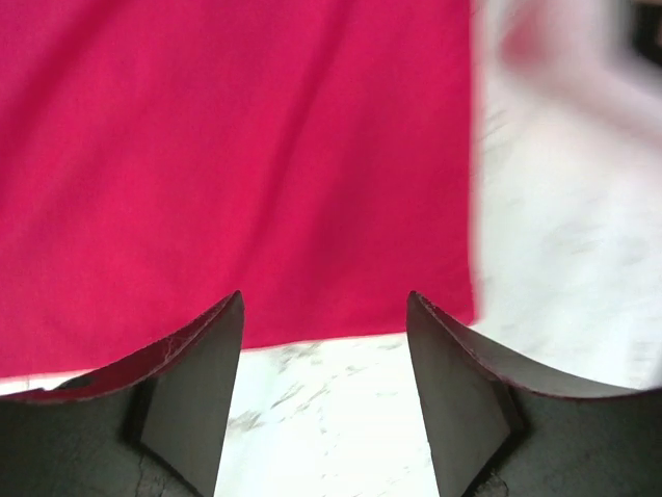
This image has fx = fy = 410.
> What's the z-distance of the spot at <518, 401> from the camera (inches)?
2.5 in
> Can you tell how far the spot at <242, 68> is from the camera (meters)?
0.213 m
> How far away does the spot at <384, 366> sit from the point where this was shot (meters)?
0.261 m
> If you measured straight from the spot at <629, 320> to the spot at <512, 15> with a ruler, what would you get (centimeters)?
22.5 cm
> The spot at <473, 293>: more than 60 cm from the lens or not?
Nope
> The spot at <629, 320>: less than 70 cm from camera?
Yep
